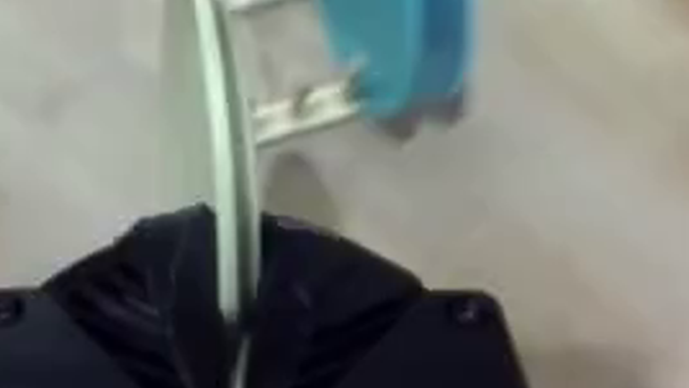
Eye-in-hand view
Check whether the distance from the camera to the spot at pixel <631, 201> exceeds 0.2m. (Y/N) Y
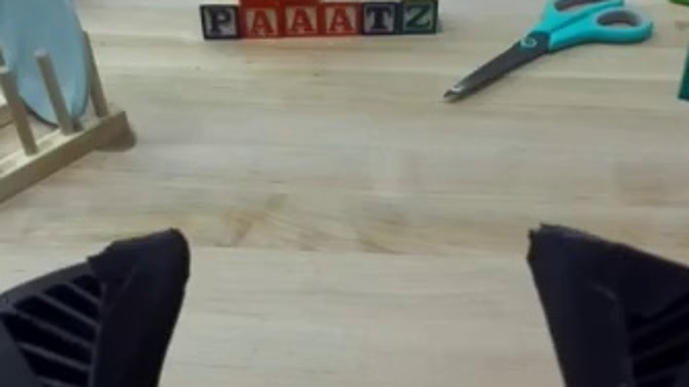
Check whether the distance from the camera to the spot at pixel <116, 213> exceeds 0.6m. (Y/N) N
